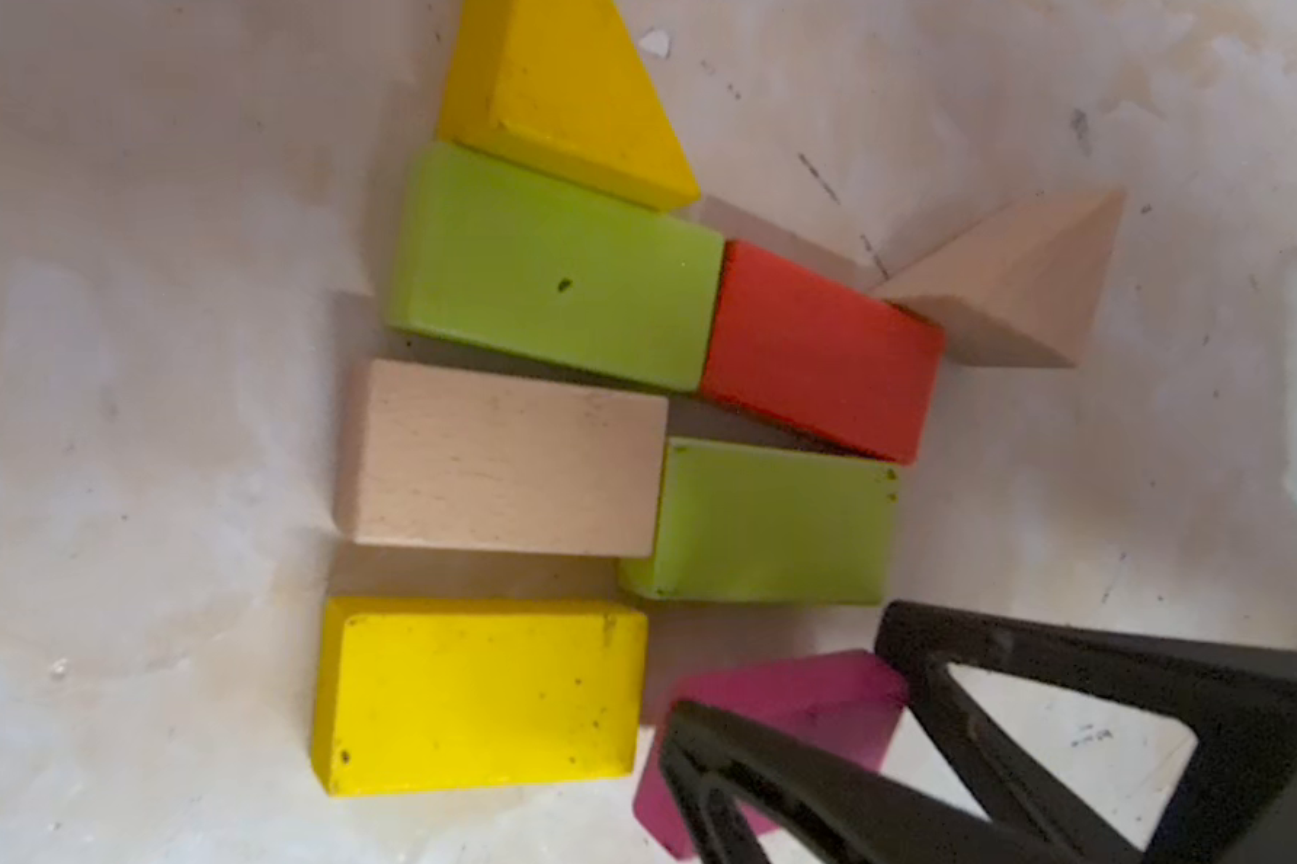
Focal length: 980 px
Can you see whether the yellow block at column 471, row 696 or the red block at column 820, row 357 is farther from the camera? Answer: the red block
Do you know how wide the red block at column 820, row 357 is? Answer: approximately 3.0 centimeters
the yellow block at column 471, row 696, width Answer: approximately 3.1 centimeters
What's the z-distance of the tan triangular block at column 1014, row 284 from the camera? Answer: approximately 20.3 centimeters
